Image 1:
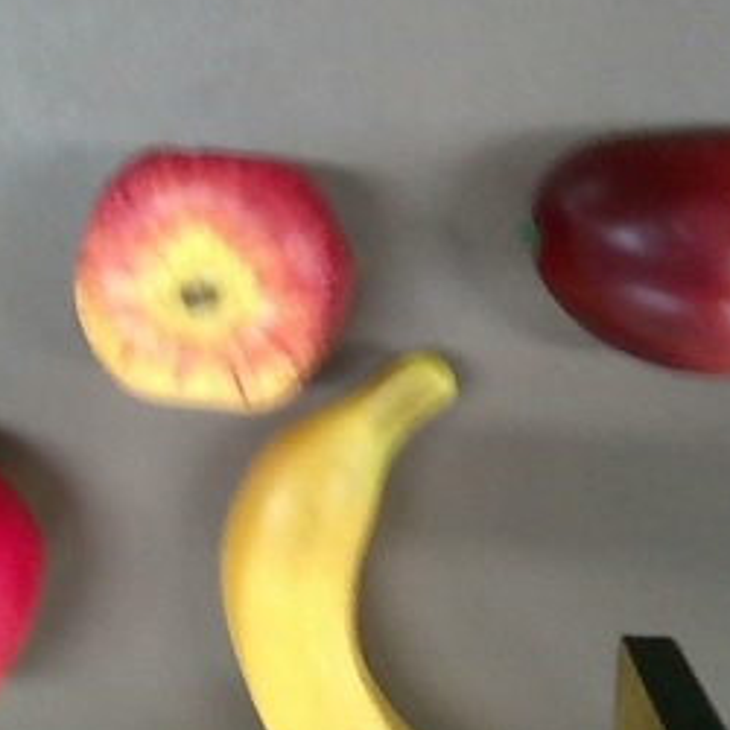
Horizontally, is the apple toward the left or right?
left
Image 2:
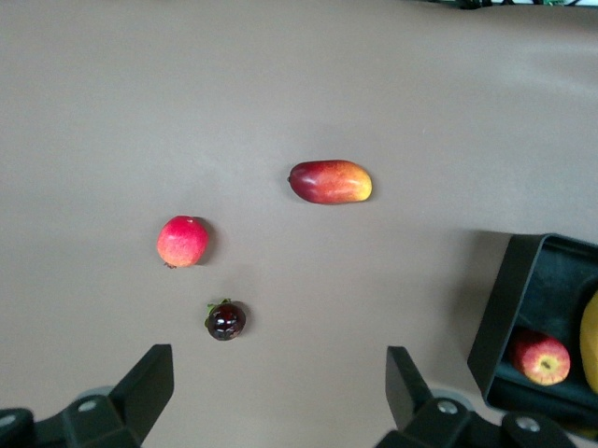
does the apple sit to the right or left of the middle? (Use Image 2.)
right
